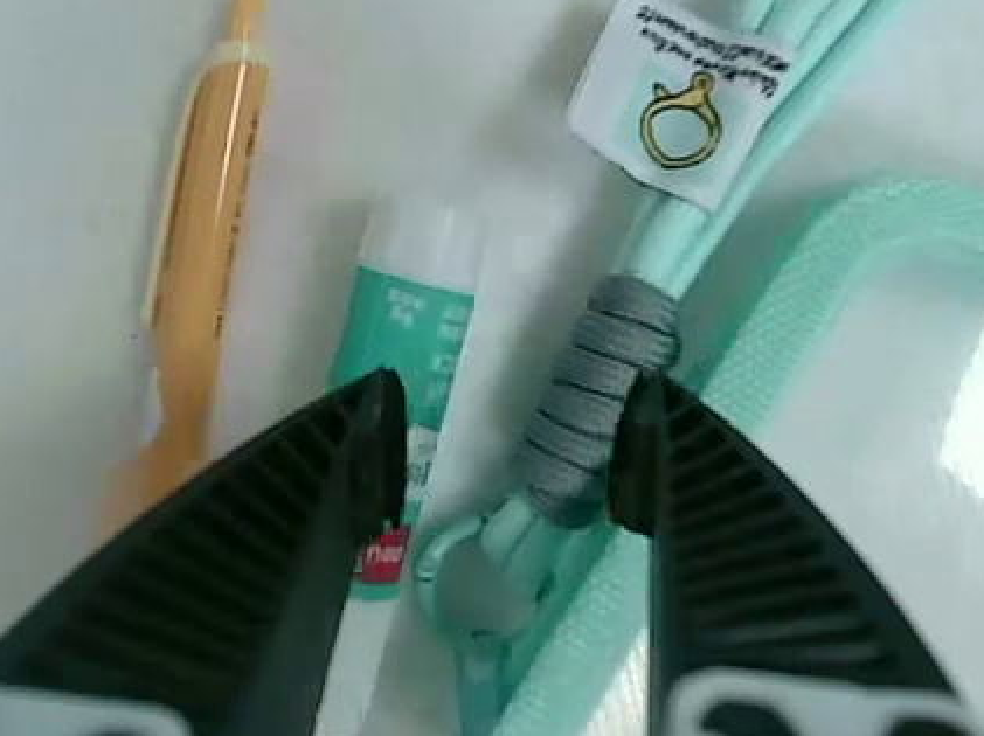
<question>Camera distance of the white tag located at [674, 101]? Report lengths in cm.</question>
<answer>18.7cm</answer>
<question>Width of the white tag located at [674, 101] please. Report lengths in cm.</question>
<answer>3.3cm</answer>
